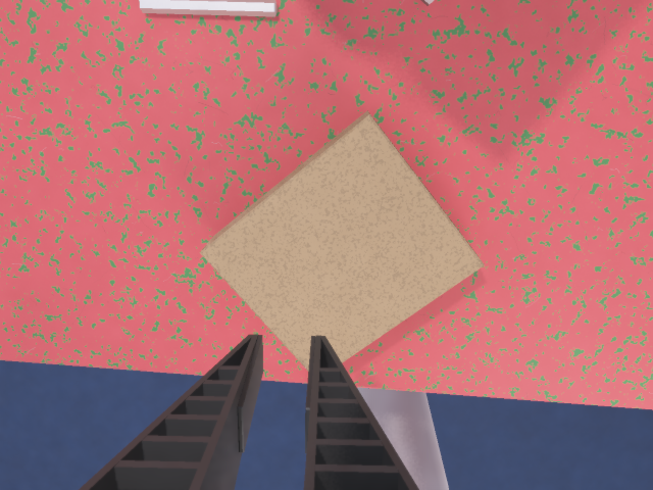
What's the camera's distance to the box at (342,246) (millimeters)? 205 millimeters
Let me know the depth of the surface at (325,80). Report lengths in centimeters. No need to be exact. 21 centimeters
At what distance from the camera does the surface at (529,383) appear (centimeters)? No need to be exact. 25 centimeters
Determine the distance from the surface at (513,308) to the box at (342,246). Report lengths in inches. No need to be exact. 4 inches
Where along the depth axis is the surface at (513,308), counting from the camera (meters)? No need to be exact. 0.24 meters
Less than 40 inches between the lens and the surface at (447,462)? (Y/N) N
